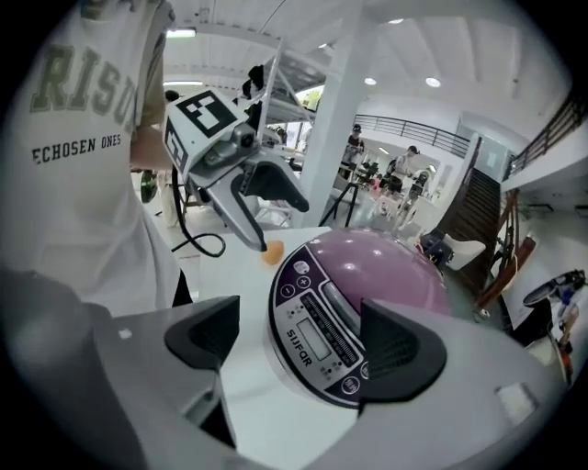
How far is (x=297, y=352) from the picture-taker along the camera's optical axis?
0.320 feet

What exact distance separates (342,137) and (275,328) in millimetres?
1293

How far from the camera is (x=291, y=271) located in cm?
16.4

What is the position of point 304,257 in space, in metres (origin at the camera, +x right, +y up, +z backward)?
(0.008, -0.035, -0.182)

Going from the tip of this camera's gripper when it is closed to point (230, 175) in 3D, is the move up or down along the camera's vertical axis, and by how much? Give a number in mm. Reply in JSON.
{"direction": "up", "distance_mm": 116}

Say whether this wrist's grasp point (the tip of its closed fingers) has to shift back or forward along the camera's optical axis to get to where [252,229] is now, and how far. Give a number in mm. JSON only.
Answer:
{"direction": "forward", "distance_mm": 34}

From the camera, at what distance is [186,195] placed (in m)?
1.425

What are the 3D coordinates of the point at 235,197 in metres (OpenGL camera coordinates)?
(-0.068, 0.037, -0.139)

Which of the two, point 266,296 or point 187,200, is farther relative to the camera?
point 187,200

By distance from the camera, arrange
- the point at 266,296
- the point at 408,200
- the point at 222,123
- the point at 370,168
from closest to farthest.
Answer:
the point at 222,123 < the point at 266,296 < the point at 408,200 < the point at 370,168

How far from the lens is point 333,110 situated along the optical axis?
0.818m

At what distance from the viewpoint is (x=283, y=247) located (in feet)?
1.476

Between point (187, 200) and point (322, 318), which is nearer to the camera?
point (322, 318)

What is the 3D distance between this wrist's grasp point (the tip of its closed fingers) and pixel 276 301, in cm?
3.9

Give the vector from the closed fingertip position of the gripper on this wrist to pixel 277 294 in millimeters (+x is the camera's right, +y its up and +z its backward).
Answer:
(-17, -15, -35)

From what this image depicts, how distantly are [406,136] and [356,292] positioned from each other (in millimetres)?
6877

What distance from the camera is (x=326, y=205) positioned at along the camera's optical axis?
147.4cm

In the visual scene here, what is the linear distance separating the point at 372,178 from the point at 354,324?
5611 millimetres

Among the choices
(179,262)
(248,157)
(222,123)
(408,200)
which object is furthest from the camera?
(408,200)

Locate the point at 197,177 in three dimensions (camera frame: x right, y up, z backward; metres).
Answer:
(-0.103, 0.055, -0.116)

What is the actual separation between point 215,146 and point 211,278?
34.1cm

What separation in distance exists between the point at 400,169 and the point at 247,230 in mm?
3639

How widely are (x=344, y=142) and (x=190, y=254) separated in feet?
5.850

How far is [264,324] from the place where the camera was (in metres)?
0.277

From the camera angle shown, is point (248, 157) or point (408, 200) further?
point (408, 200)

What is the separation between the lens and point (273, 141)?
4.735ft

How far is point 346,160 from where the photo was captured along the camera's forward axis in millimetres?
2450
